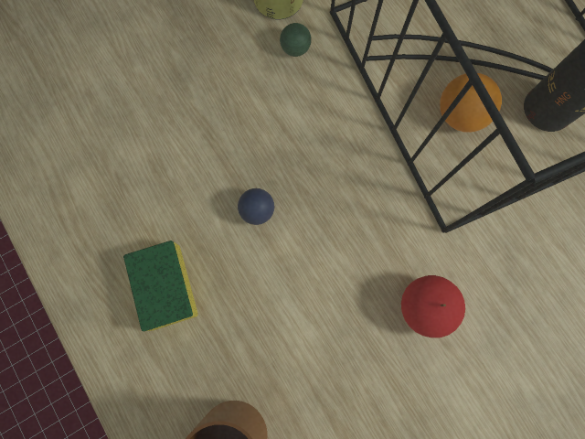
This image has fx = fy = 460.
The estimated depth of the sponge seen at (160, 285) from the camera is 507 millimetres.
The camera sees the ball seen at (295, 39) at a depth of 568 millimetres.
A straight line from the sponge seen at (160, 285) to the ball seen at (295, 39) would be 333 millimetres long.
